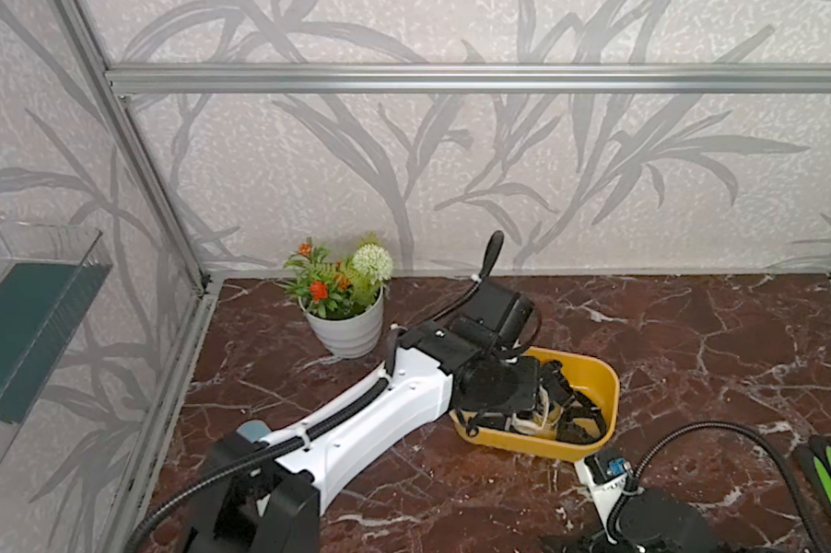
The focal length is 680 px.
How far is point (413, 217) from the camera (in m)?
1.184
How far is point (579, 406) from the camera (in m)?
1.042
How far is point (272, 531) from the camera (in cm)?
47.2
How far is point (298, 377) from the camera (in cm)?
109.4
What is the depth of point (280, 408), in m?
1.056
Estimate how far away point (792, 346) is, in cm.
113.4
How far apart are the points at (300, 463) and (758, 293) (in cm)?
95.1
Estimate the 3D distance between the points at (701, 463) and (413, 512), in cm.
42.4
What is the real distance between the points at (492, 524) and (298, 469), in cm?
48.5
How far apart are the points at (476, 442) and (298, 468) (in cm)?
52.3
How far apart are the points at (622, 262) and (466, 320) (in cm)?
63.3
